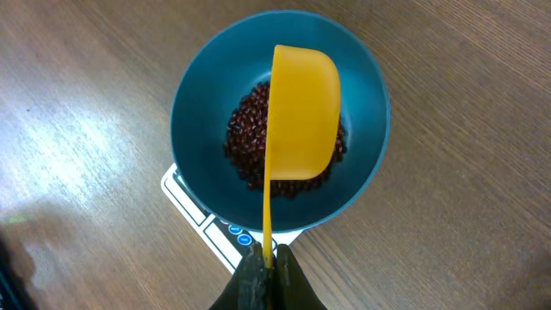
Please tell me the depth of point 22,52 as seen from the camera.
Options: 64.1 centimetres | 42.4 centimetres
42.4 centimetres
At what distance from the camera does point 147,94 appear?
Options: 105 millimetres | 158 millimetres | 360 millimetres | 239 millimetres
360 millimetres
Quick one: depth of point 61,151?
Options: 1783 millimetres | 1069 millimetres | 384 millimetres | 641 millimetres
384 millimetres
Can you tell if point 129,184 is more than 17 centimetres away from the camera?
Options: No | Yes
Yes
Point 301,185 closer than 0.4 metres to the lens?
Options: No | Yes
Yes
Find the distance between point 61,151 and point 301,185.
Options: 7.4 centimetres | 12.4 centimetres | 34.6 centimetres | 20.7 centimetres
34.6 centimetres
